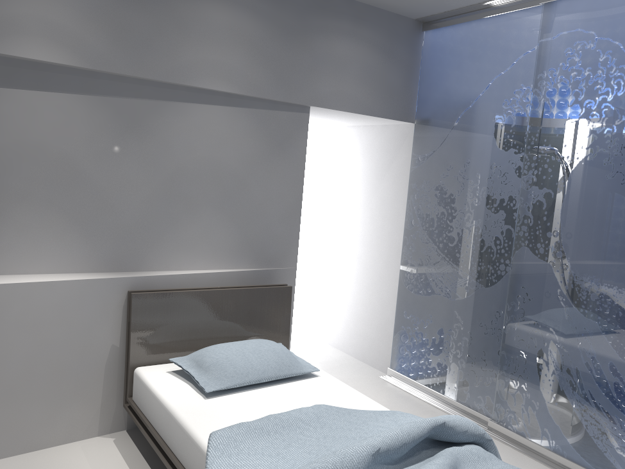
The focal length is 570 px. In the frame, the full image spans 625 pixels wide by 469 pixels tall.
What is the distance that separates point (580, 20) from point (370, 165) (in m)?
1.99

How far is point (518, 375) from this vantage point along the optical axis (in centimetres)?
351

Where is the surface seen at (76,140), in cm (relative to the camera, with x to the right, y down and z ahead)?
(-126, -51, 305)

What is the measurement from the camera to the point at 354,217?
497cm

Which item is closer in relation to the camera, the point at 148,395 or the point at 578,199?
the point at 148,395

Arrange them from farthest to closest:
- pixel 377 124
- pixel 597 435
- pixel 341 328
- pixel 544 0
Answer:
1. pixel 341 328
2. pixel 377 124
3. pixel 544 0
4. pixel 597 435

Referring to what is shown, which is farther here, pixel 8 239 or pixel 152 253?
pixel 152 253

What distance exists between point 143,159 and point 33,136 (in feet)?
1.90

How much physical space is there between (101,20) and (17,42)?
1.42ft

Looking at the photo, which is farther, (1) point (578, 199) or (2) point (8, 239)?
(1) point (578, 199)

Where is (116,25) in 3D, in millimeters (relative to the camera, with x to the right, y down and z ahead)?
(-1040, -1108, 3009)

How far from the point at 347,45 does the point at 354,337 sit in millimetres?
2434

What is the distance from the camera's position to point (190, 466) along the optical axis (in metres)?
2.42

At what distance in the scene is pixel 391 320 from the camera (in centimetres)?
455

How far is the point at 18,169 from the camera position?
2.91m

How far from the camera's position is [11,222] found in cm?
293

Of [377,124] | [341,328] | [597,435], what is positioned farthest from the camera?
[341,328]

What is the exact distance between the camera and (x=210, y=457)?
2.13m

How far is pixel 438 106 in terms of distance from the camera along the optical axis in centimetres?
412

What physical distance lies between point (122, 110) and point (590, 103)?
2.59 m

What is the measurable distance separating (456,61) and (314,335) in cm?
281

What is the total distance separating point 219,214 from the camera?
3.56 metres

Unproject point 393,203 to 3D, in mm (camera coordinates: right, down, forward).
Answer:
(650, -251, 4541)
